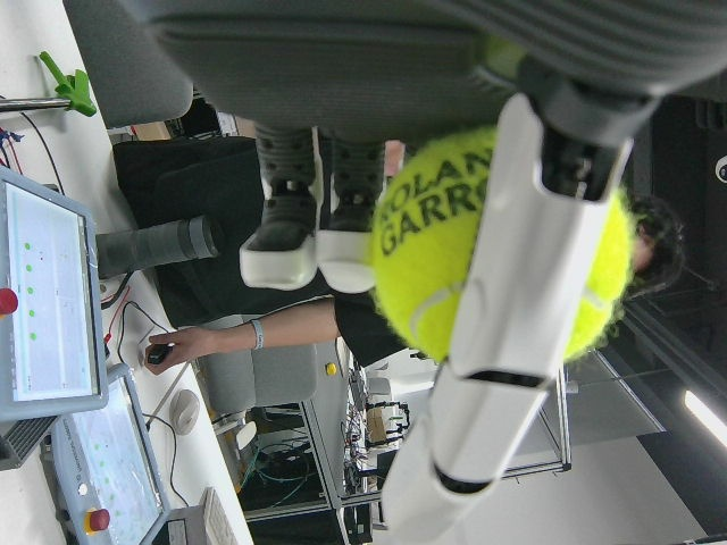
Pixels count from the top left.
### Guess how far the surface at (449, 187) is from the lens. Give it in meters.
0.115m

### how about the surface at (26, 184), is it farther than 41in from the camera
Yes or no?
no

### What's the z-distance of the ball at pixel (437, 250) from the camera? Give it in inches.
5.0in

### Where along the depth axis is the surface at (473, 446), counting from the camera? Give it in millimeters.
137mm

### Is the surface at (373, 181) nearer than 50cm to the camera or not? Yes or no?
yes

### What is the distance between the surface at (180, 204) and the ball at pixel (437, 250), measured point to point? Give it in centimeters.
108.8cm

